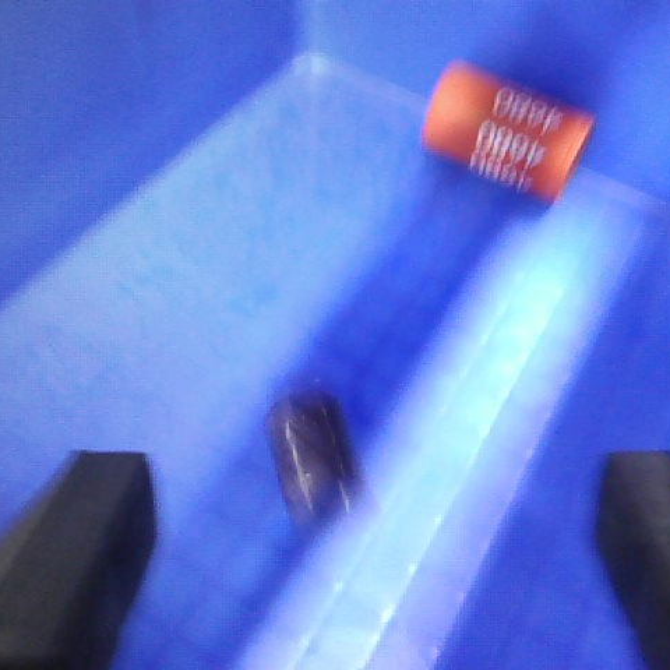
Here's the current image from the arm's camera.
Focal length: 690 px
the blue bin at (141, 279) distance to camera (cm):
34.5
width across the small dark cylindrical capacitor at (310, 455) (cm):
3.3
longest side of the small dark cylindrical capacitor at (310, 455) (cm):
5.8
